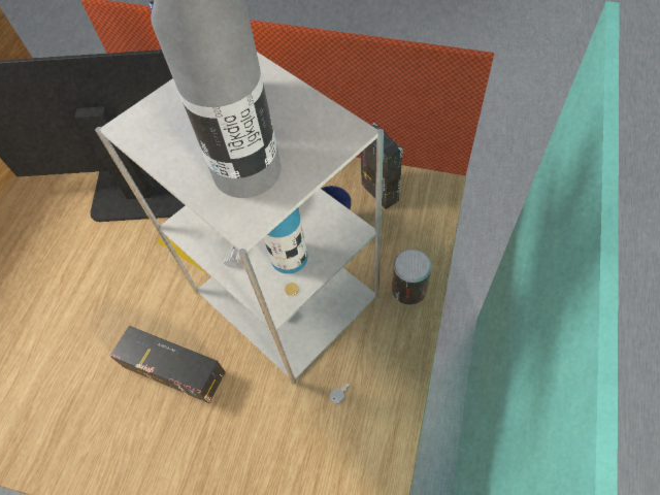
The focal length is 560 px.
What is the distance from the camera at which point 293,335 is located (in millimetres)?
1125

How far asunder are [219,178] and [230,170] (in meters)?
0.032

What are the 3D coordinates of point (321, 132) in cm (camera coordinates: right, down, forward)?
(-1.2, -15.3, 74.3)

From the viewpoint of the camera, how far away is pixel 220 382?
109.1 cm

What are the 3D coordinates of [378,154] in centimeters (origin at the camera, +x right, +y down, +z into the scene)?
(6.8, -12.9, 77.1)

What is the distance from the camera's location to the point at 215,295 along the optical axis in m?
1.183

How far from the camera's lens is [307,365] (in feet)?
3.579

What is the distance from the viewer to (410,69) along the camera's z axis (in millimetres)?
1431

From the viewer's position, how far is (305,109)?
76.6cm

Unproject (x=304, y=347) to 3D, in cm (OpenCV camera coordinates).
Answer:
(-5.0, 19.8, 111.1)

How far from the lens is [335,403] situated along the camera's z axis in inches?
41.59

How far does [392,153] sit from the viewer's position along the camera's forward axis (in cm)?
112.6

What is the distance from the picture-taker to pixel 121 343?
3.530 ft

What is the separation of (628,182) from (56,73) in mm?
2106

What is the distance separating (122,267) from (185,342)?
0.244m

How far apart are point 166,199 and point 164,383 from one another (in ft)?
1.472
